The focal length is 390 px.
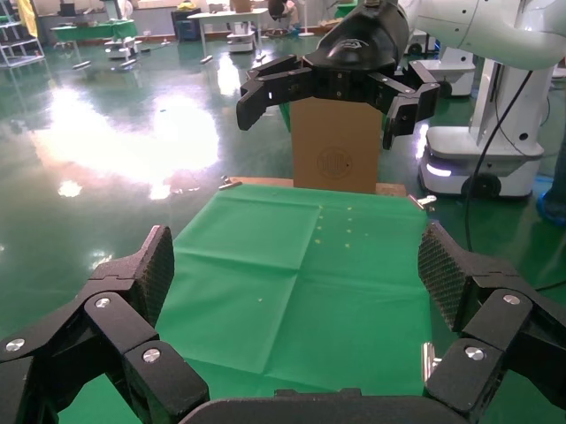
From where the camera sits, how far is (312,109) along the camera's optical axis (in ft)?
5.00

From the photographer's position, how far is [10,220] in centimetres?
217.4

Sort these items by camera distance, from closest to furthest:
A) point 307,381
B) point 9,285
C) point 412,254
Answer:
point 307,381 → point 412,254 → point 9,285

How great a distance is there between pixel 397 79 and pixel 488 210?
79.71 inches

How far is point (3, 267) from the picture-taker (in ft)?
6.08

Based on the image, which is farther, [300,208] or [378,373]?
[300,208]

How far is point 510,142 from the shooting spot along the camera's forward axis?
2.03 m

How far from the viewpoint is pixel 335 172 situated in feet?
5.52

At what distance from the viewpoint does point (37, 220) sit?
85.59 inches

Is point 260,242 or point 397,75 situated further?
point 260,242

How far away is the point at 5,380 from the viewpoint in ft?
0.26

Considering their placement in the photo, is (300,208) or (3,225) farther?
(3,225)

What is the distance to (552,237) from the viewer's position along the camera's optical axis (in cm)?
185.4

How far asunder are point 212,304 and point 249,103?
0.52m

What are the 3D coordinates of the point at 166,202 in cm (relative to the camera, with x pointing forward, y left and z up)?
(232.4, 70.9, 5.6)

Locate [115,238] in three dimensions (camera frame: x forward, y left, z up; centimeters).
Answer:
(204.7, 90.6, -14.1)

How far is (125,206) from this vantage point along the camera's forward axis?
2286mm

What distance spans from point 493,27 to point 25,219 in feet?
8.06

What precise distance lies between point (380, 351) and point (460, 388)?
0.61 metres

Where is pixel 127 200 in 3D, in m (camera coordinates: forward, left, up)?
(2.346, 0.959, 0.073)

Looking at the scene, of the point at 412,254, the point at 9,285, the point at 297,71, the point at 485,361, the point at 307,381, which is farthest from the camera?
the point at 9,285

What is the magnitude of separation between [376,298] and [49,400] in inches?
27.46

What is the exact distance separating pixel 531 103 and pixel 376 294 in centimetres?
170.4
